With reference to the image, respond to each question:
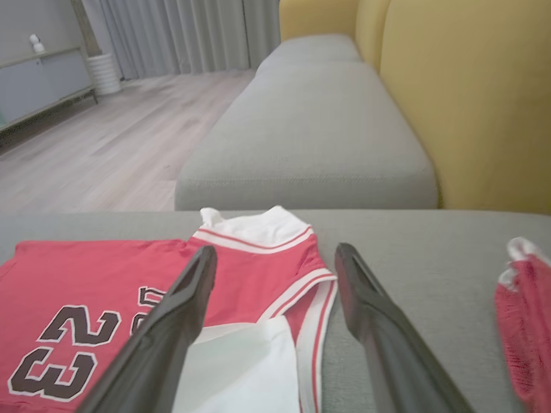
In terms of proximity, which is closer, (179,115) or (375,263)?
(375,263)

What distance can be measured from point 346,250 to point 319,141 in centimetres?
59.0

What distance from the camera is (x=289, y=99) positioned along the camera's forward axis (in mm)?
935

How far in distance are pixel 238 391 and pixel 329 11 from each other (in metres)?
2.822

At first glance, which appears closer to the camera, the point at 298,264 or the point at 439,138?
the point at 298,264

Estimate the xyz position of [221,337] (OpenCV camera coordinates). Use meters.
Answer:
(-0.045, 0.110, 0.239)

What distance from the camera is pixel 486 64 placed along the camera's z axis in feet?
1.548

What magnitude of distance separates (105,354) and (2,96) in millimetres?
2573

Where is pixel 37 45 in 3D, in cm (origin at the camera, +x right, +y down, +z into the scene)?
(-206.8, -140.7, 254.7)

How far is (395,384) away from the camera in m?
0.061

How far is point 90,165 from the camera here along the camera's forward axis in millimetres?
1630

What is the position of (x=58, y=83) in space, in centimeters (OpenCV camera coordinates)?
(-179.7, -102.1, 243.6)

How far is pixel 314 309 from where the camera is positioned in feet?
0.877

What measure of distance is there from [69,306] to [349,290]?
12.92 inches

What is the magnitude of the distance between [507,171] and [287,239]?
0.385 metres

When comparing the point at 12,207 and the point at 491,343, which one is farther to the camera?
the point at 12,207

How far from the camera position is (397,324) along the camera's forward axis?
0.072 meters

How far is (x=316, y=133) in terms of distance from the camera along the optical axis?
2.285 ft

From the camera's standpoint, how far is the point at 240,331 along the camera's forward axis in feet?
0.801

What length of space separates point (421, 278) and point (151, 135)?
1.956m

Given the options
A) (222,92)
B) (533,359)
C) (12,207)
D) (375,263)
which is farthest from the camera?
(222,92)

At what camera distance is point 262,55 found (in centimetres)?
351.4

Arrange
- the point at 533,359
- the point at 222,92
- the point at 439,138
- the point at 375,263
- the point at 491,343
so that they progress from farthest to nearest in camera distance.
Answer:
1. the point at 222,92
2. the point at 439,138
3. the point at 375,263
4. the point at 491,343
5. the point at 533,359
